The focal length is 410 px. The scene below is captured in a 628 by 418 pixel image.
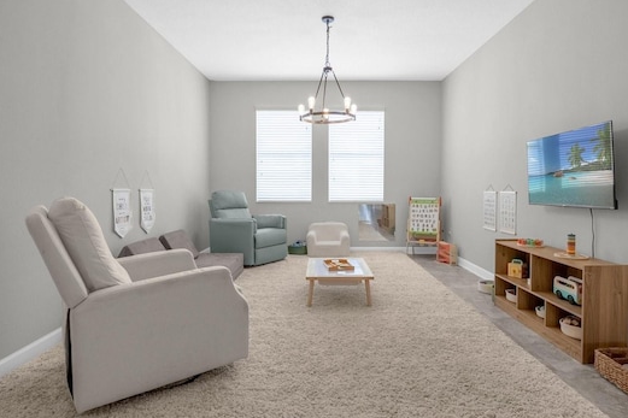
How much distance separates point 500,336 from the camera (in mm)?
3009

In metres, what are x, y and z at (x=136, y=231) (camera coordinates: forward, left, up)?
(4.22, 1.79, -0.23)

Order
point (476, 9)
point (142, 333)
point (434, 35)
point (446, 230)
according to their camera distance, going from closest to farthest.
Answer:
1. point (142, 333)
2. point (476, 9)
3. point (434, 35)
4. point (446, 230)

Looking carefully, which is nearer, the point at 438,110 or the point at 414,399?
the point at 414,399

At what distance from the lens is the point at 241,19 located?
4.36 metres

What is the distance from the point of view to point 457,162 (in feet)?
20.2

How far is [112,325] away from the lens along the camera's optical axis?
1.99m

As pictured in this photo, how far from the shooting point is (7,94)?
2.48m

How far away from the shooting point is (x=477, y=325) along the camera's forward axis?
10.6ft

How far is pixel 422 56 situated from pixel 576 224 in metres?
3.27

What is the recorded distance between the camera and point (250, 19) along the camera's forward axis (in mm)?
4355

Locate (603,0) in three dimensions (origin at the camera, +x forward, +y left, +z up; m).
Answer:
(2.91, -2.10, 1.52)

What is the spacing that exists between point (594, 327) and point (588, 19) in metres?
2.27

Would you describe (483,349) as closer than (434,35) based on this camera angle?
Yes

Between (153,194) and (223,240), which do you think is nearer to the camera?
(153,194)

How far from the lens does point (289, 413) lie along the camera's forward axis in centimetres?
198

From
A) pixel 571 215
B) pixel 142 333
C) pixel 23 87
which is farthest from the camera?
pixel 571 215

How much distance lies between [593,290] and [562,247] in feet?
3.08

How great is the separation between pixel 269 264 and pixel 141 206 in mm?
2060

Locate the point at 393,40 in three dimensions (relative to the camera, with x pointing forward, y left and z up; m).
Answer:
(4.96, -0.98, 2.07)

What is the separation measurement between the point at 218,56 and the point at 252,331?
400 centimetres

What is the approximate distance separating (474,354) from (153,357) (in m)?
1.93

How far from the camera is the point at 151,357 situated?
2095 mm
